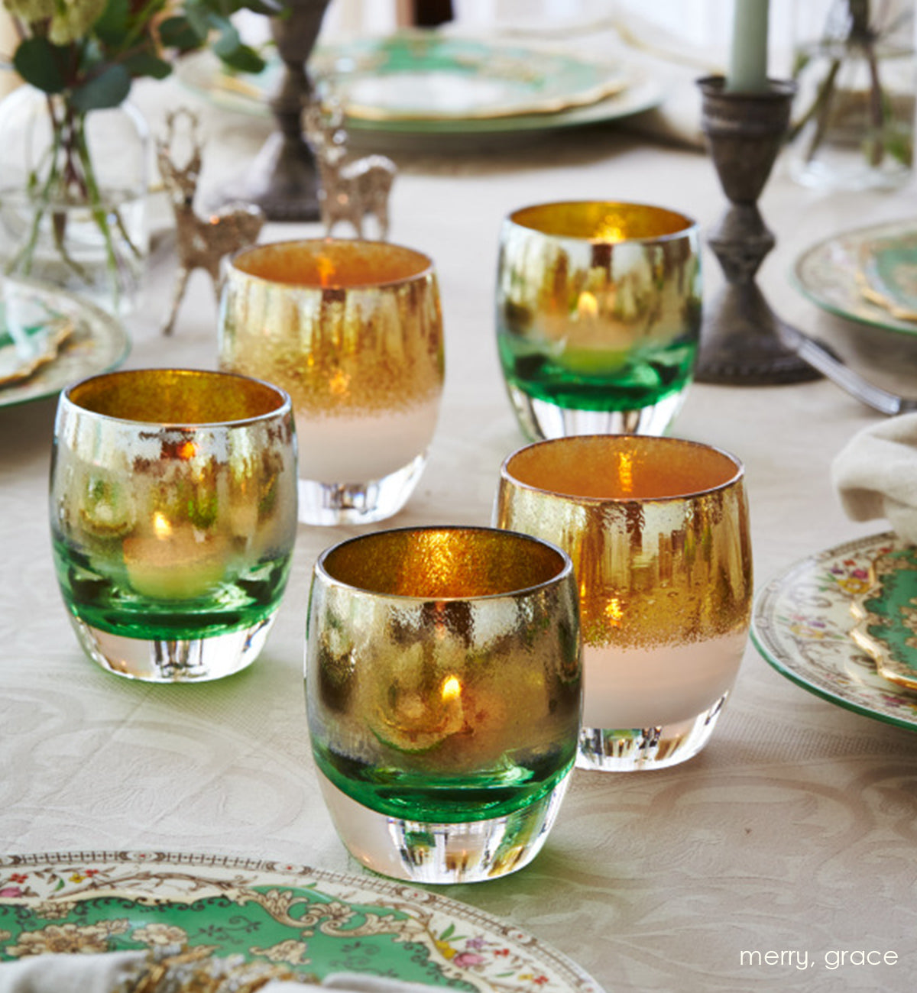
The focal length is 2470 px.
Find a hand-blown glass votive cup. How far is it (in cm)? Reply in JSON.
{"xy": [443, 697], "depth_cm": 63.4}
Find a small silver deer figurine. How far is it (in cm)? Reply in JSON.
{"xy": [194, 227], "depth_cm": 104.1}
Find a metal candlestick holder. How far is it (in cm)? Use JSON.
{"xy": [745, 237], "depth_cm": 101.0}
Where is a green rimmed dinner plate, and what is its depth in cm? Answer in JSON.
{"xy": [444, 88], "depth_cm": 137.8}
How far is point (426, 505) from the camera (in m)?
0.87
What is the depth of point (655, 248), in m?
0.86
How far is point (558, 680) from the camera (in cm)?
64.5
